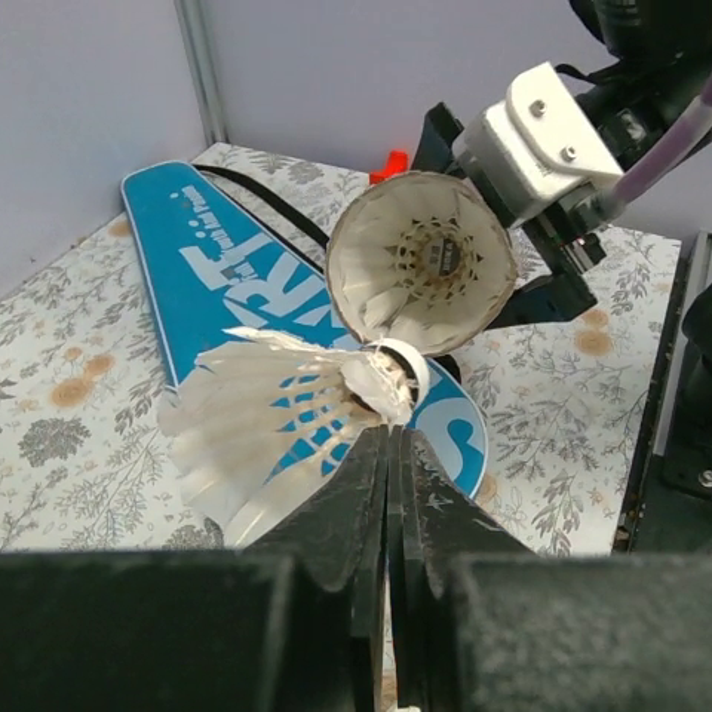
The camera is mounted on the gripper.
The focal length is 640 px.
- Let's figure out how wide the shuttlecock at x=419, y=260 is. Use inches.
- 2.7 inches
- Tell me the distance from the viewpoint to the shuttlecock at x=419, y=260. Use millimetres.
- 246 millimetres
